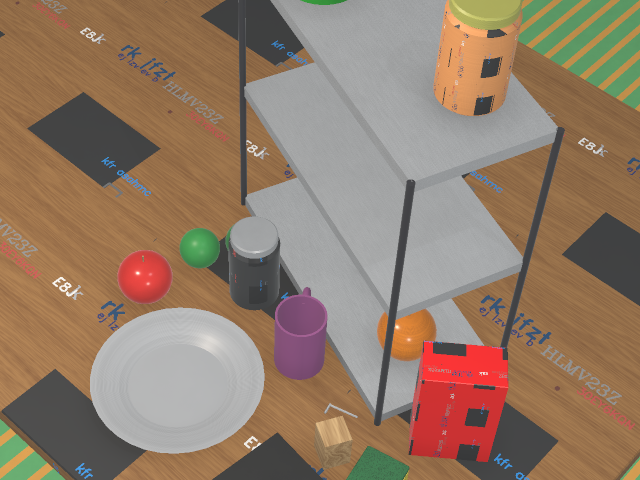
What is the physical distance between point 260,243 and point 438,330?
0.892 ft

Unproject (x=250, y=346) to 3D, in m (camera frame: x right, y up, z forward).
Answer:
(-0.092, -0.141, 1.678)

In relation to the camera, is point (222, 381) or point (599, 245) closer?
point (222, 381)

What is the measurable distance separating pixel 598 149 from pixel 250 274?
62.9 cm

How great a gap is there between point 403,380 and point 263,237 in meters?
0.262

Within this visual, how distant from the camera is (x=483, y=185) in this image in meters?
1.907

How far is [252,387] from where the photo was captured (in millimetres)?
1641

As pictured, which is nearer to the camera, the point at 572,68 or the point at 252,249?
the point at 252,249

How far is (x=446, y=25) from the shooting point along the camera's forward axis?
1.276 m

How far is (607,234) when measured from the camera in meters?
1.854

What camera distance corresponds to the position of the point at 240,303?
1.730 metres

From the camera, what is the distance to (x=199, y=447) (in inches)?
62.05

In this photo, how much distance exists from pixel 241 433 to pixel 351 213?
1.049 feet

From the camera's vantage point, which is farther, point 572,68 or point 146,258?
point 572,68

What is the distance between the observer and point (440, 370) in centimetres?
148.1

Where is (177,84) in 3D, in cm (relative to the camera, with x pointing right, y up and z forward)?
(-22.8, 24.9, 202.1)

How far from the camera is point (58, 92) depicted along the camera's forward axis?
6.558 feet
